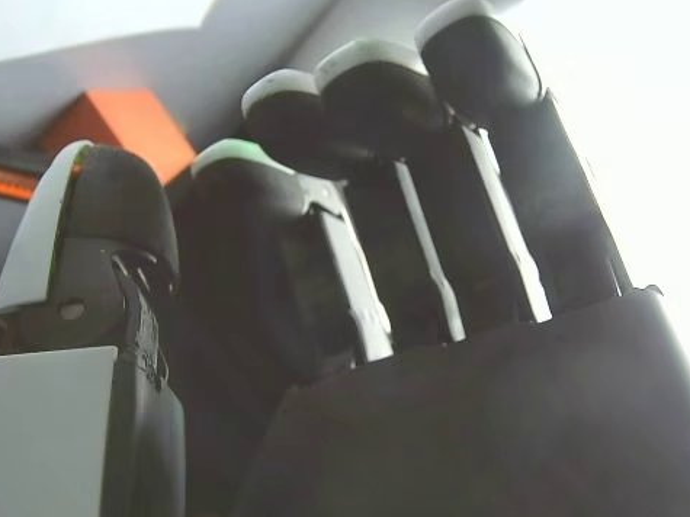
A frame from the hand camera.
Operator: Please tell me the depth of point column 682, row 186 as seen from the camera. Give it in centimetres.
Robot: 32.6 cm
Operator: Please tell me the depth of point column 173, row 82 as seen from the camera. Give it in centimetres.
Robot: 37.2 cm
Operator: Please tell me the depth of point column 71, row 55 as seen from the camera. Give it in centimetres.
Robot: 26.7 cm
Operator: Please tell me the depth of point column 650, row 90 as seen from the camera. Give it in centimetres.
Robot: 31.3 cm
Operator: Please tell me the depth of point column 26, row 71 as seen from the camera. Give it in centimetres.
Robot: 25.7 cm
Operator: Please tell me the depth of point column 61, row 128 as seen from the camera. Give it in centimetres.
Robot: 33.1 cm
